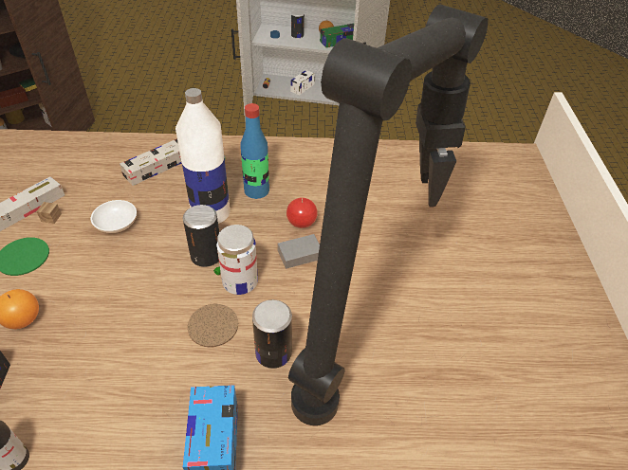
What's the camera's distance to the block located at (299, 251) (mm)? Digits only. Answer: 1121
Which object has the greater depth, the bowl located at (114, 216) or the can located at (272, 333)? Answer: bowl
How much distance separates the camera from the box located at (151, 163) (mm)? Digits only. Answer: 1283
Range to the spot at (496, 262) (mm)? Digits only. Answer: 1154
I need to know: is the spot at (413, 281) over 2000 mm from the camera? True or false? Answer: False
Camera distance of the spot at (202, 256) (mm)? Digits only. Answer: 1090
